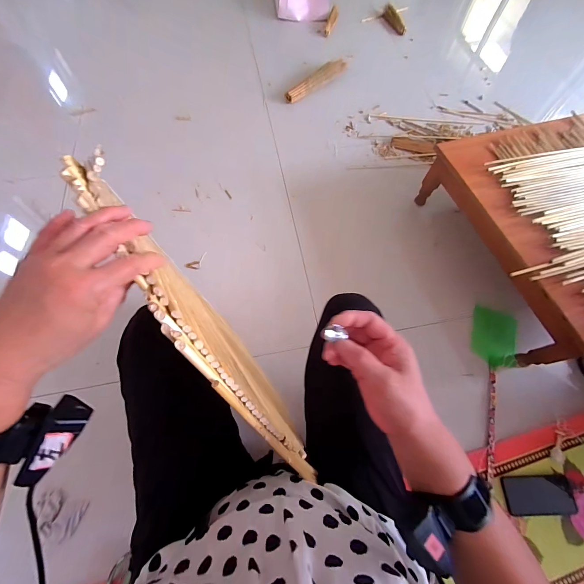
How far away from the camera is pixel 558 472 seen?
731 millimetres

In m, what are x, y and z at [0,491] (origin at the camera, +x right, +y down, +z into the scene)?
(-0.244, 0.165, 0.257)

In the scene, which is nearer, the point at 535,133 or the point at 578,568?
the point at 578,568

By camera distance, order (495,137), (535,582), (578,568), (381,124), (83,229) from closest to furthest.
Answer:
(83,229)
(535,582)
(578,568)
(495,137)
(381,124)

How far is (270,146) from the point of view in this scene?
3.908 feet

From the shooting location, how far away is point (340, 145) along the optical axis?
121.0 centimetres

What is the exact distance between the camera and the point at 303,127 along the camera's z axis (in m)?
1.25

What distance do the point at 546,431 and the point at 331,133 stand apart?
1.27 m

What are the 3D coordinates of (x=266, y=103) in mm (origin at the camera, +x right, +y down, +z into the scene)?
(-118, -889, 1323)

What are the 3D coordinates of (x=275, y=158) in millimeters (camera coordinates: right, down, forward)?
(-66, -549, 1161)

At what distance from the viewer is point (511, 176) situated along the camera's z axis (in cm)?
82.0

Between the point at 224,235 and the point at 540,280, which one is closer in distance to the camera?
the point at 540,280

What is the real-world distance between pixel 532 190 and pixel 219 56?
158.2cm

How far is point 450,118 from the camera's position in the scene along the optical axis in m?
1.32

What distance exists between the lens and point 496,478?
724 millimetres

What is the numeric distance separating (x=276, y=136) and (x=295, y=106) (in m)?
0.23

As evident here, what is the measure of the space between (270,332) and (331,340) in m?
0.77

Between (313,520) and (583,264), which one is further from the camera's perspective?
(583,264)

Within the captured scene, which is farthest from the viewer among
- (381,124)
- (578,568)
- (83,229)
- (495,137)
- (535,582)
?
(381,124)

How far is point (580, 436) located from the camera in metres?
0.75

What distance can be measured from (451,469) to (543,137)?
44.37 inches

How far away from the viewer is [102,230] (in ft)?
0.78

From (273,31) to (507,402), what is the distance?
230.0cm
